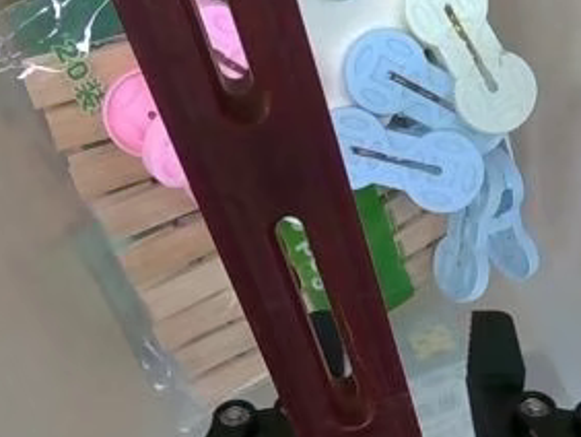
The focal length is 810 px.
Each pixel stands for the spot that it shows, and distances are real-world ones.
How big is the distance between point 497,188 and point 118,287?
140 mm

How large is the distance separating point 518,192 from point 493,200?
0.042 feet

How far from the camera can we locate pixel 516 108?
23.9 cm

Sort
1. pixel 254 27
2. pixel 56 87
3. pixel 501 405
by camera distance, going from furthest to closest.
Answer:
pixel 56 87
pixel 501 405
pixel 254 27

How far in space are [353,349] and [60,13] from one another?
14.5cm

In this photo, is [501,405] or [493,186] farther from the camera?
[493,186]

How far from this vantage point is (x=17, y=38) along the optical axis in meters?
0.228

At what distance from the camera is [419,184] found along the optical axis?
0.243m

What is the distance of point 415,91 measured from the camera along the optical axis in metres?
0.243

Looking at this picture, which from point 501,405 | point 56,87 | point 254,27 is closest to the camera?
point 254,27

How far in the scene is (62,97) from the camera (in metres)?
0.235

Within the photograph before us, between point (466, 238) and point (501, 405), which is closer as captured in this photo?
point (501, 405)

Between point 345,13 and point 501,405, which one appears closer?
point 501,405

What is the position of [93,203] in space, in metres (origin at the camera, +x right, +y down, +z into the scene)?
(-0.059, -0.004, 0.253)

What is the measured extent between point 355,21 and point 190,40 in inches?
6.10

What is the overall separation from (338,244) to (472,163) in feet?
0.461

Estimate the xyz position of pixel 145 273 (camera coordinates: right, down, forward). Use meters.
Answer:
(-0.045, 0.017, 0.258)

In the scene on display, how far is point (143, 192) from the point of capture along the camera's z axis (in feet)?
0.818

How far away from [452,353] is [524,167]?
76 mm

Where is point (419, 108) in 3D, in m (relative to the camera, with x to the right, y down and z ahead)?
(0.039, -0.033, 0.243)

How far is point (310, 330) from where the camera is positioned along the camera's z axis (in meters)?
0.127

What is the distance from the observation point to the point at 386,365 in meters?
0.129

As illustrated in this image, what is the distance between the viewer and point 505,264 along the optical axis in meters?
0.290
